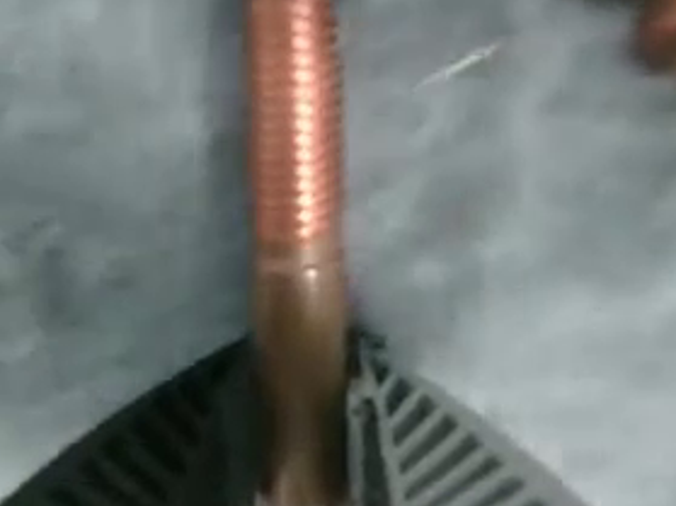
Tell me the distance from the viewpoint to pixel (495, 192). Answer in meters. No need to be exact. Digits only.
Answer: 0.10
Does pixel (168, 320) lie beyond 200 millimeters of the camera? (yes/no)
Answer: No
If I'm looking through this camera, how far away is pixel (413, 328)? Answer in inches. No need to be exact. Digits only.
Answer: 4
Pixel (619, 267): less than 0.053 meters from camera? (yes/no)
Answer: No
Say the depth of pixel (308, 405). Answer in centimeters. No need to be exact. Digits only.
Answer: 11
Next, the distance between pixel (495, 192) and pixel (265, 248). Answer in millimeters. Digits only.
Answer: 23
